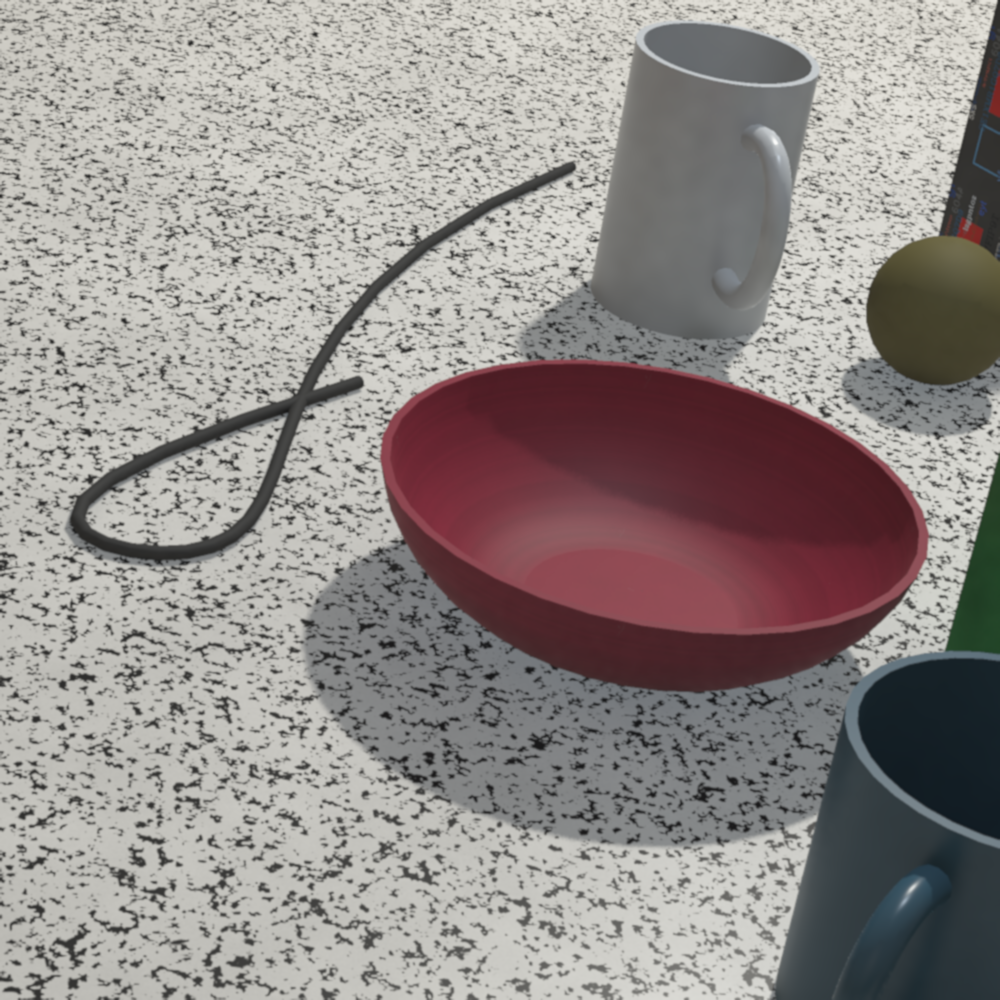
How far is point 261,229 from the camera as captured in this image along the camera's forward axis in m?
1.021

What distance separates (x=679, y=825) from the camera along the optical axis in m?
0.706

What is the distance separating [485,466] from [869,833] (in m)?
0.266

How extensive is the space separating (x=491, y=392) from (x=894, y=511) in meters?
0.135

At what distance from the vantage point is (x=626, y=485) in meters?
0.847

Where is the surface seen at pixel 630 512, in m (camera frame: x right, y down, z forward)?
(0.043, 0.004, 0.842)

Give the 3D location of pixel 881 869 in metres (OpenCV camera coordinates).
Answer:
(0.088, 0.085, 0.593)

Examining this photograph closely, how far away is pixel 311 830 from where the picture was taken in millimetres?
679

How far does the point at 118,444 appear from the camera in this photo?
0.849m

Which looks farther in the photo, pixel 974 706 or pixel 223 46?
pixel 223 46

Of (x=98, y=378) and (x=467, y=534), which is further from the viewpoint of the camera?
(x=98, y=378)

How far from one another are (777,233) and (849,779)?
0.371 metres

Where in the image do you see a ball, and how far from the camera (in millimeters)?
[937, 310], 951 millimeters

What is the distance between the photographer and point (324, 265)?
1000 millimetres

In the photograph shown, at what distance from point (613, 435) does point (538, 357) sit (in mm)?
112

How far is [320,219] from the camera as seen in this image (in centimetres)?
103.9

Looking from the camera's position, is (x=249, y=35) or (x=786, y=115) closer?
(x=786, y=115)

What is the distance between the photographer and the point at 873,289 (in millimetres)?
973

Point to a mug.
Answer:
(703,178)
